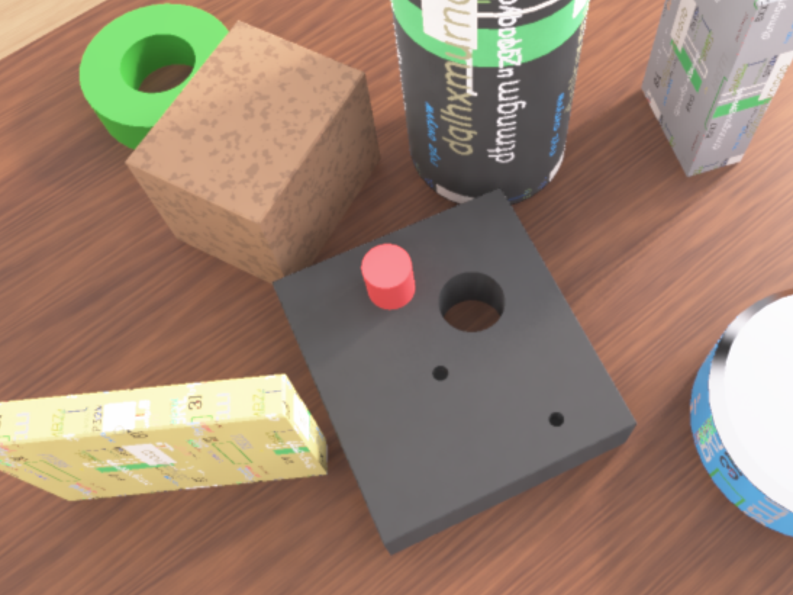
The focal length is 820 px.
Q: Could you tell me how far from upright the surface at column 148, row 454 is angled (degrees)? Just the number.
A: 0
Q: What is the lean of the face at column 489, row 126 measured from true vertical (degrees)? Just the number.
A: 0
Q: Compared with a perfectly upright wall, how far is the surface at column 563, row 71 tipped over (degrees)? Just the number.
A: 0
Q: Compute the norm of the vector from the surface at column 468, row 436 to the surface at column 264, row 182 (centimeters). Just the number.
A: 11
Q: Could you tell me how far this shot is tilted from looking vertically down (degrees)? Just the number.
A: 26
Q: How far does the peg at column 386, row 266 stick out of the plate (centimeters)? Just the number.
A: 2
